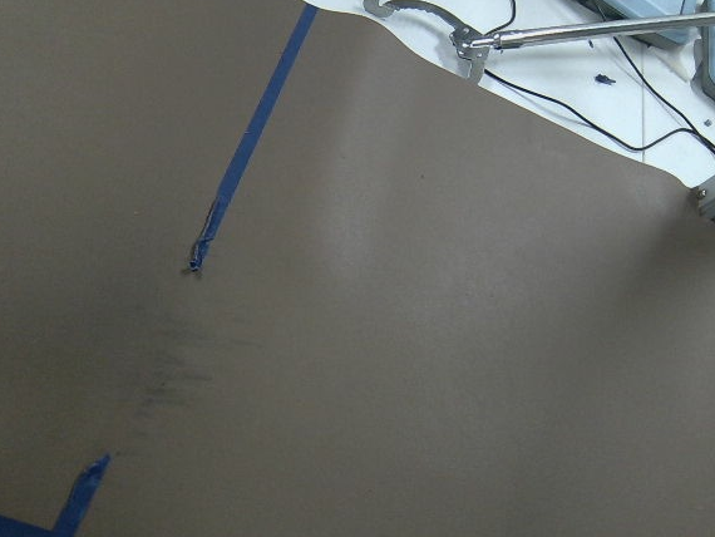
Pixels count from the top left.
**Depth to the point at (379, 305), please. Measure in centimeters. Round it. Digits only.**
36

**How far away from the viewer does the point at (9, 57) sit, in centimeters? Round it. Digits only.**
35

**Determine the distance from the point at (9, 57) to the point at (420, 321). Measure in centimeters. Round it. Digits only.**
29

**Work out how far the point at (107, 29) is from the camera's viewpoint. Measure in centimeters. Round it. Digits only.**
38

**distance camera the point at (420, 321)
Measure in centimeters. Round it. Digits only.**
37

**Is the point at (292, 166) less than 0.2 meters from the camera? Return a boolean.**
false

